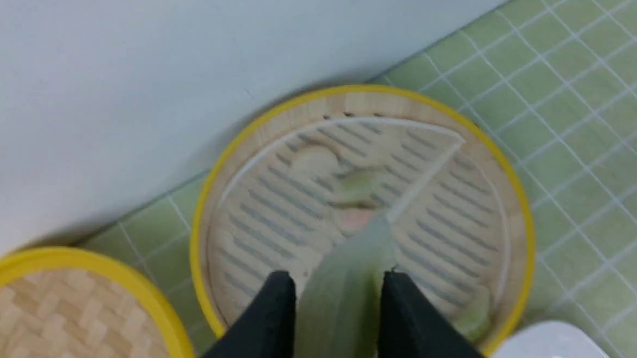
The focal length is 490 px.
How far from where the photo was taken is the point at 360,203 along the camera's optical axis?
0.410 metres

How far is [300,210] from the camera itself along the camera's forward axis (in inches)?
16.02

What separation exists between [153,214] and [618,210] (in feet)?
1.380

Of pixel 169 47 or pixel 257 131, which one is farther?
pixel 257 131

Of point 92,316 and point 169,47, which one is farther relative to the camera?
point 92,316

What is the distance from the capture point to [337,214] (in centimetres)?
40.7

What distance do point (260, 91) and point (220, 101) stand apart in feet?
0.117

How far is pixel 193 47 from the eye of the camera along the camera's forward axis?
0.293m

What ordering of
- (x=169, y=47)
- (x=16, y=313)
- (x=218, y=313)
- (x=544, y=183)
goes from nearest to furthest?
1. (x=169, y=47)
2. (x=218, y=313)
3. (x=16, y=313)
4. (x=544, y=183)

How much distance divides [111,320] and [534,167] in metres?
0.387

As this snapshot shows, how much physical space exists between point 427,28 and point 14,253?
15.68 inches

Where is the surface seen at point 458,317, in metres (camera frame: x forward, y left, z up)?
(0.371, -0.107, -0.106)

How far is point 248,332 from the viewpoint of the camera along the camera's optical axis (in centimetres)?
8.6

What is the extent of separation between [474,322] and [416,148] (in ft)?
0.490

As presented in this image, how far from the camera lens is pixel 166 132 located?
361 mm

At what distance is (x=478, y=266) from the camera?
15.30 inches

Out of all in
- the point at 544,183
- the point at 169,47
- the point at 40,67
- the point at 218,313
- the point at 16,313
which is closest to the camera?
the point at 40,67

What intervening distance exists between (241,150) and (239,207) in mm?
46

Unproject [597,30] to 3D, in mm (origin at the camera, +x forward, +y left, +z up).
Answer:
(507, -290, 155)

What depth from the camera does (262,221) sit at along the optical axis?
40.2 centimetres

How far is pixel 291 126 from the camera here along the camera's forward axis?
41.8cm

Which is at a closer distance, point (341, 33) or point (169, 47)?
point (169, 47)

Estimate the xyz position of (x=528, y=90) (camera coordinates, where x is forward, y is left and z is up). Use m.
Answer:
(0.484, -0.208, 0.088)
